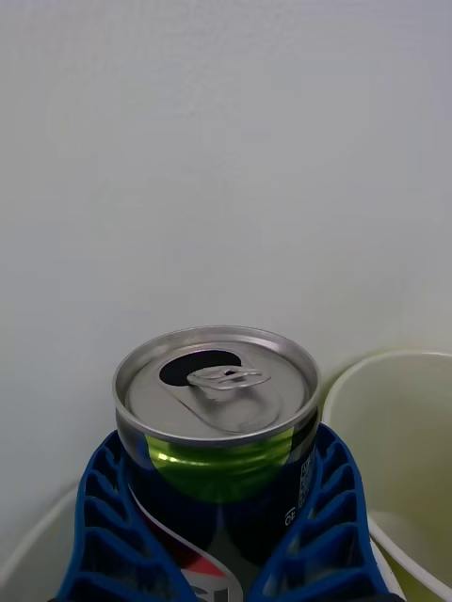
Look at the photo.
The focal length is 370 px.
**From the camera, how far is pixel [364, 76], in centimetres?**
21.6 centimetres.

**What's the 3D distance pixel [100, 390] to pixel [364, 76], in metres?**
They're about 0.239 metres apart.

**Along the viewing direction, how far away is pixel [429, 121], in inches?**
Maybe 9.7 inches.

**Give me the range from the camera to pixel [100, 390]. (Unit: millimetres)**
Close to 208 millimetres.

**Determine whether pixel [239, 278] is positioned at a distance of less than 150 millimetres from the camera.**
no

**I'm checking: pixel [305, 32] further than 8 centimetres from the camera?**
yes

